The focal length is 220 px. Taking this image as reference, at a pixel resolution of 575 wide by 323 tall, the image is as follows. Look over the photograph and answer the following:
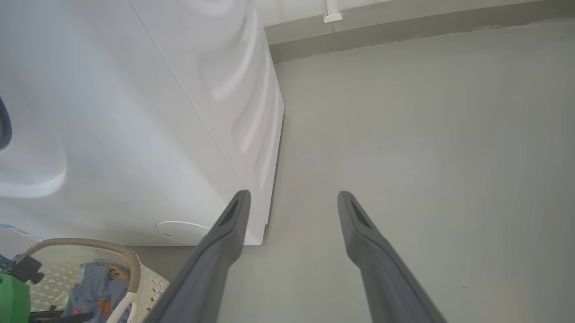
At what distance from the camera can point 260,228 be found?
0.411m

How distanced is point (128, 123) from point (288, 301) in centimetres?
32.1

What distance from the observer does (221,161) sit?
285 mm

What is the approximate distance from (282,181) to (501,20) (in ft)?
2.991

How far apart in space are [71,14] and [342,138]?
1.679ft

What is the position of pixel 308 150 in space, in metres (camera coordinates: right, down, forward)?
(0.055, -0.077, 0.566)

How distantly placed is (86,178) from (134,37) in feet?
0.642

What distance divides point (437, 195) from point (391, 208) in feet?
0.294

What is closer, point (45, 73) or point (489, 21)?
point (45, 73)

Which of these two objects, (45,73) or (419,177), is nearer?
(45,73)

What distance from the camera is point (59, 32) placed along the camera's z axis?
5.23 inches

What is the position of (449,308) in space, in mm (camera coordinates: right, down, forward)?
(218, 172, 290)

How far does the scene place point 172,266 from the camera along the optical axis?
0.436 metres

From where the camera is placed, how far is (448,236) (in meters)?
0.354

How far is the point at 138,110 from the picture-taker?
0.582ft

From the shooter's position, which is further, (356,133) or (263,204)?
(356,133)

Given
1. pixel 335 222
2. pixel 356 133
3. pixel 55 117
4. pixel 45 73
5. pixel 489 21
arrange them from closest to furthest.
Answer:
pixel 45 73, pixel 55 117, pixel 335 222, pixel 356 133, pixel 489 21

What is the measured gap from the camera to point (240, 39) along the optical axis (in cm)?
37.0

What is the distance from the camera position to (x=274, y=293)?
0.364 m

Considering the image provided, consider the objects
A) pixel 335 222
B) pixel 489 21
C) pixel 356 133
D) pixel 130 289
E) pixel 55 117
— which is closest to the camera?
pixel 55 117

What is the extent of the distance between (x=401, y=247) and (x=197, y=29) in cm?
42.0

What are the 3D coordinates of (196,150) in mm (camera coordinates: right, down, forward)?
(-98, -32, 237)

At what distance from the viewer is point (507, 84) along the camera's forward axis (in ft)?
1.752
